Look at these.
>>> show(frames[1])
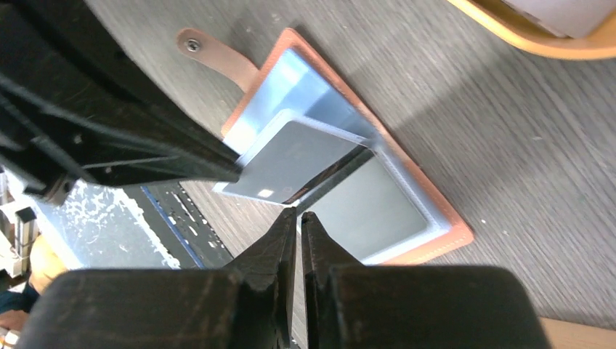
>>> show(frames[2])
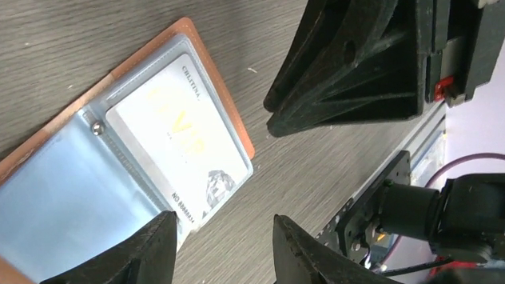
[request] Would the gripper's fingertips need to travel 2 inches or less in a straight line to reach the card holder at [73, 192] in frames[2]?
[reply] no
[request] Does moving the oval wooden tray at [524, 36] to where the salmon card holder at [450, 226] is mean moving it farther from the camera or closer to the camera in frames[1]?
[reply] farther
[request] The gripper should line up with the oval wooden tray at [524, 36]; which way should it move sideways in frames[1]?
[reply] right
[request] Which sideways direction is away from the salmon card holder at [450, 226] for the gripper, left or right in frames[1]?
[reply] left
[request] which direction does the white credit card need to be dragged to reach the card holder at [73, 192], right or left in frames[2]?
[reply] left
